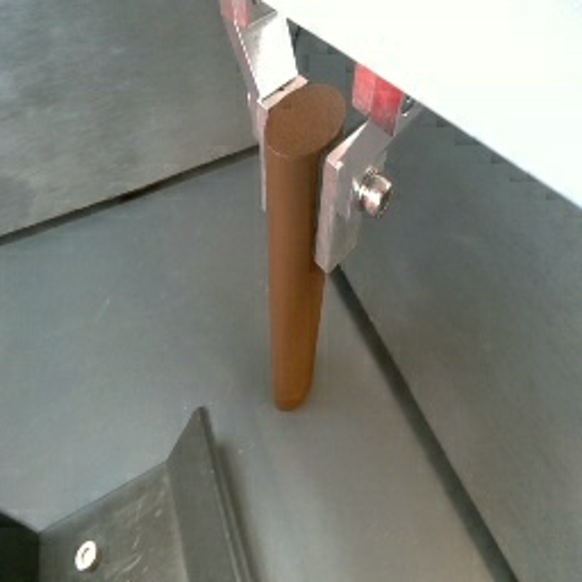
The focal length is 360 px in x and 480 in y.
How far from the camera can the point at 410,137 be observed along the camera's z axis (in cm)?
25.1

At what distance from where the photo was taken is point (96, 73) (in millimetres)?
315

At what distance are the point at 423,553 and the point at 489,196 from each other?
0.511 feet

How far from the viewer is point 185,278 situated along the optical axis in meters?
0.29

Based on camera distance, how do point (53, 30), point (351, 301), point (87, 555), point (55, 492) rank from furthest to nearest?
point (53, 30)
point (351, 301)
point (55, 492)
point (87, 555)

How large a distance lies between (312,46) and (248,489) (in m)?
0.30

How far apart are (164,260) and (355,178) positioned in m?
0.22

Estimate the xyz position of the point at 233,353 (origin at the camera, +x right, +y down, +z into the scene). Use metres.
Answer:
(-0.036, 0.032, 0.252)

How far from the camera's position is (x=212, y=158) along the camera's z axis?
350mm

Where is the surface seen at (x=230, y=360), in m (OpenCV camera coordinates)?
(-0.037, 0.035, 0.249)

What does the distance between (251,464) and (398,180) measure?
0.17m

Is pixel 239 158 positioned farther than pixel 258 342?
Yes

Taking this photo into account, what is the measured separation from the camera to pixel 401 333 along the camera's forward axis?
0.759ft

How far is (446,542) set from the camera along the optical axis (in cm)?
19.0

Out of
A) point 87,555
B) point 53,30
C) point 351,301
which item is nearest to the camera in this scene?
point 87,555

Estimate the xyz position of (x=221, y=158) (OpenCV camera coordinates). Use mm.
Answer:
(-62, -101, 354)

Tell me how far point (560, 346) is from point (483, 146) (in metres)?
0.10

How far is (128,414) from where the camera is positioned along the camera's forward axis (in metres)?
0.23

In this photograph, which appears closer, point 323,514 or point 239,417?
point 323,514

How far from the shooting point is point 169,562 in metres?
0.18

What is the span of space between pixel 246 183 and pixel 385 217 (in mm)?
146

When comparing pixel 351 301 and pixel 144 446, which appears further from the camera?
pixel 351 301

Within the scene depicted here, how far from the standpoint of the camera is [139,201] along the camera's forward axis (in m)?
0.34
